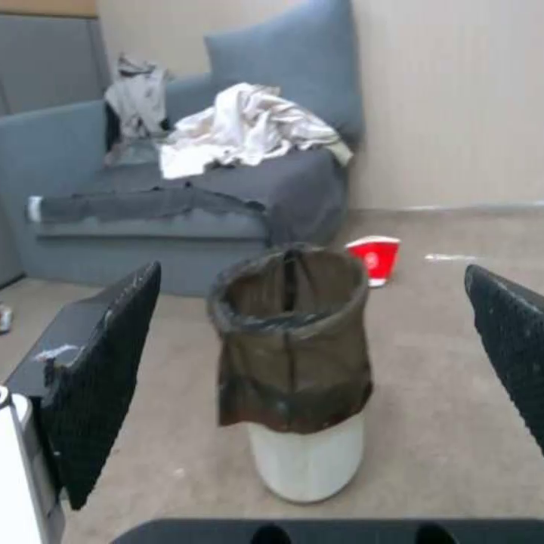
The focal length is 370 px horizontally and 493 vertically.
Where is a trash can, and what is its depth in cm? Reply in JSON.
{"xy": [310, 399], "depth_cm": 50.6}
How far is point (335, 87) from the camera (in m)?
1.439
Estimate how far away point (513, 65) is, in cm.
128.5
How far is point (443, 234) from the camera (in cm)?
131.0
